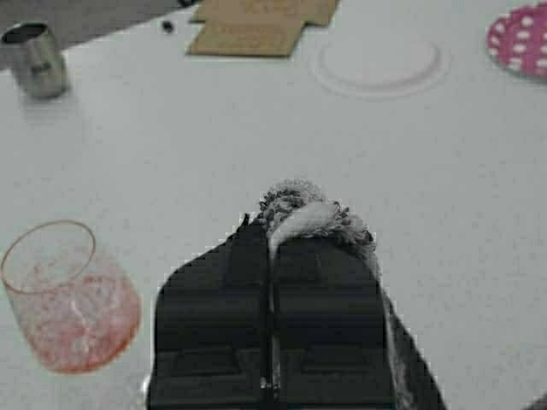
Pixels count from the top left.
Q: Ranking the spot at pixel (91, 18) and the spot at pixel (154, 236) by distance from the camera, which comes out farther?
A: spot at pixel (91, 18)
Q: Say the depth of the spot at pixel (83, 184). Use centimetres. Leave out the unit.
A: 71.3
Q: If I'm looking through this camera, how far away is the spot at pixel (253, 129), in centimetres? Leave out the unit.
A: 76.6
Q: What's the camera's distance to the spot at pixel (375, 225), in centimetres? Leave out the unit.
A: 61.9
Q: What's the depth of the spot at pixel (155, 26) in this frame, in centimetres? Leave out the unit.
A: 102.3
Q: Let me check the distance from the spot at pixel (155, 26) to the spot at pixel (223, 28). Use centimetres. Leave out the unit.
A: 14.5
Q: How much distance separates the camera from the spot at pixel (223, 28), in centimetres? Leave out the unit.
A: 96.9
